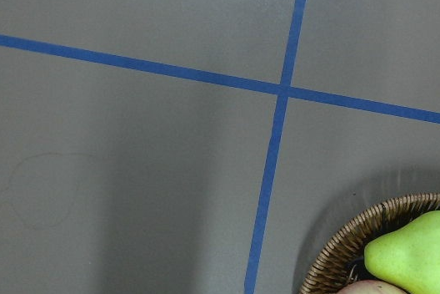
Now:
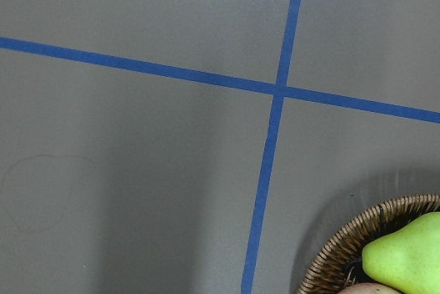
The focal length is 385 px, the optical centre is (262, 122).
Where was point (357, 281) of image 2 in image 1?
[359, 278]
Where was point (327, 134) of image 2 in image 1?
[331, 134]
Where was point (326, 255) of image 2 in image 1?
[329, 253]
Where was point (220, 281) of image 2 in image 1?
[224, 278]
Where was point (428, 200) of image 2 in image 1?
[430, 198]
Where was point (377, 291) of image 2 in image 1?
[379, 288]
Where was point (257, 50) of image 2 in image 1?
[261, 51]
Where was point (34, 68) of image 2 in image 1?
[43, 67]
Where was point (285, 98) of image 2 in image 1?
[289, 99]
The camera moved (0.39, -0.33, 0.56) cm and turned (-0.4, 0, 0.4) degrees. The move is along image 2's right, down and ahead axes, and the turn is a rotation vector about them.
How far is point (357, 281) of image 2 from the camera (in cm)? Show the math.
Match in image 1: (359, 278)
Lens distortion: small
Without the rotation = (359, 278) rotated by (0.4, 0, -0.4) degrees = (360, 274)
Shift in y = 274 − 281 = -7 px, too small to triangulate
Depth ≈ 34.0 cm
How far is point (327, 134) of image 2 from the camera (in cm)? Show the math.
Match in image 1: (331, 134)
Lens distortion: small
Without the rotation = (331, 134) rotated by (0.4, 0, -0.4) degrees = (331, 131)
Shift in x = 331 − 327 = 4 px, too small to triangulate
Depth ≈ 35.6 cm
